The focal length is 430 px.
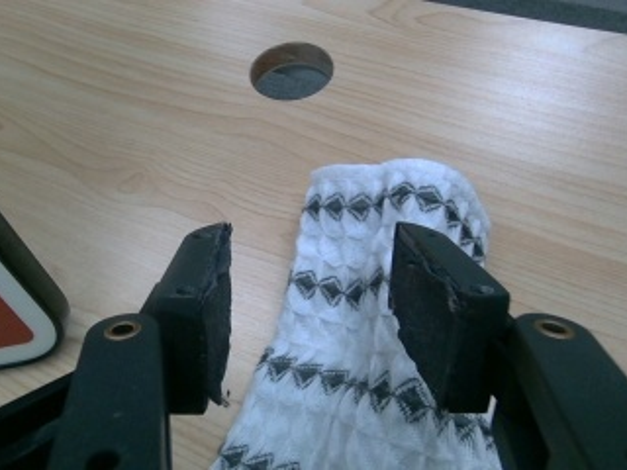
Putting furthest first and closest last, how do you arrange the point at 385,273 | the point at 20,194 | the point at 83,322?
the point at 20,194 → the point at 83,322 → the point at 385,273

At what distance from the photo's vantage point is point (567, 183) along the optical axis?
8.03 inches

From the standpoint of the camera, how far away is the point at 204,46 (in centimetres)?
26.7

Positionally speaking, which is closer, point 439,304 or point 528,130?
point 439,304

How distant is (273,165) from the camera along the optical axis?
0.218m

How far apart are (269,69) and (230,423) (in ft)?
0.644

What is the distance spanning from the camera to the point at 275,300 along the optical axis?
18.3cm

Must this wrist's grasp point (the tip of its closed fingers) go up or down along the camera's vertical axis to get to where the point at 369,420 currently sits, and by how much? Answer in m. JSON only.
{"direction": "down", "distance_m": 0.049}

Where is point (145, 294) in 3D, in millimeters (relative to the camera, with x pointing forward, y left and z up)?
(186, 76, -27)

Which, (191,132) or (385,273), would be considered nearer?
(385,273)

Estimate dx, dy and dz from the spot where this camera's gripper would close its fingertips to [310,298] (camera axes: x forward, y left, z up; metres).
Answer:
(0.054, 0.000, -0.018)

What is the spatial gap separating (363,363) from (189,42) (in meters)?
0.231

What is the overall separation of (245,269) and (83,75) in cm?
18.1

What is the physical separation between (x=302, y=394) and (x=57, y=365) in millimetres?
108

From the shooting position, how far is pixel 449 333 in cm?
7.6

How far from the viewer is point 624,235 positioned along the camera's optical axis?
190 mm

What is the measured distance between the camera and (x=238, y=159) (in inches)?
8.69

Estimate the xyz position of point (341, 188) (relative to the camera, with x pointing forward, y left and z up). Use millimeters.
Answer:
(176, -11, 19)

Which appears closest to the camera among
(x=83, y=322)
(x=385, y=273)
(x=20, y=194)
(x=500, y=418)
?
(x=500, y=418)

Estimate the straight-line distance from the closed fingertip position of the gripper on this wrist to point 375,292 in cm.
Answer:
4.4

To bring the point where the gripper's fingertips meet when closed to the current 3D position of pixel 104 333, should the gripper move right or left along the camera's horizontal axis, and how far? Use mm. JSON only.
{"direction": "left", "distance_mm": 32}

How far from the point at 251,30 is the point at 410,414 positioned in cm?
24.4

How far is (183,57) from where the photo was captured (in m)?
0.263

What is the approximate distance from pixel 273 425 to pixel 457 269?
9.7 cm

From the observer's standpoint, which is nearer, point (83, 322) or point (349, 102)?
point (83, 322)

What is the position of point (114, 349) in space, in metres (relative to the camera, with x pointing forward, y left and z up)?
(0.061, 0.030, -0.017)

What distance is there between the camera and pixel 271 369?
0.519 feet
